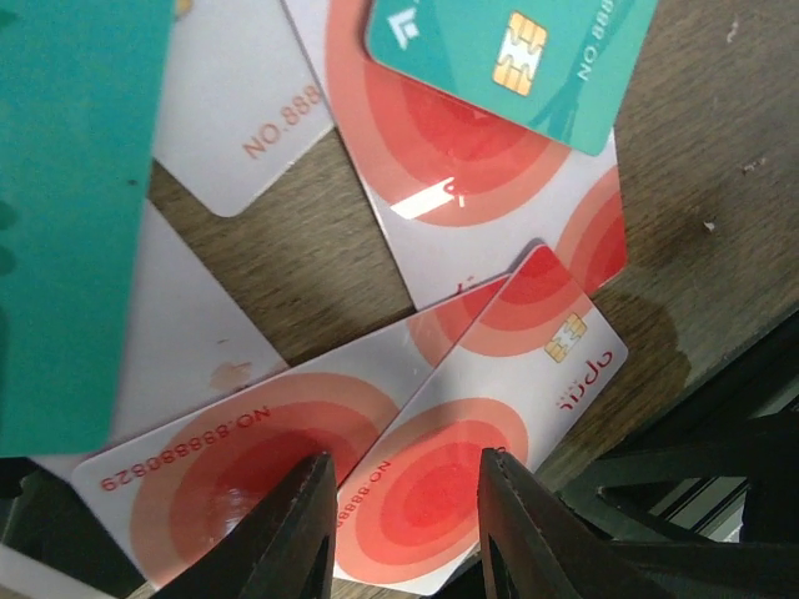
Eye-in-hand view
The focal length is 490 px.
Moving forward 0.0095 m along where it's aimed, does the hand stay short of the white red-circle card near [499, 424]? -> Yes
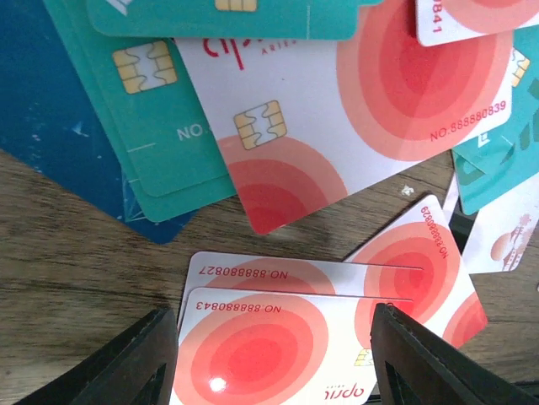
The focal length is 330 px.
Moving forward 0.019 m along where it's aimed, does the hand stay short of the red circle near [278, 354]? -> No
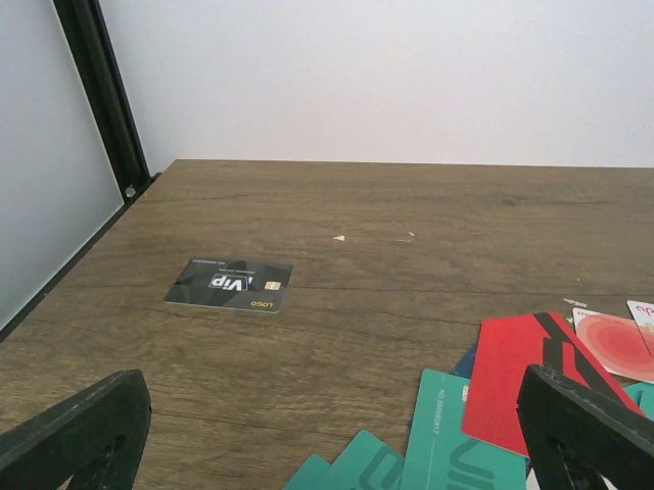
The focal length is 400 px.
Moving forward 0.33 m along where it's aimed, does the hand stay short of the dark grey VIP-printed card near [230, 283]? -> No
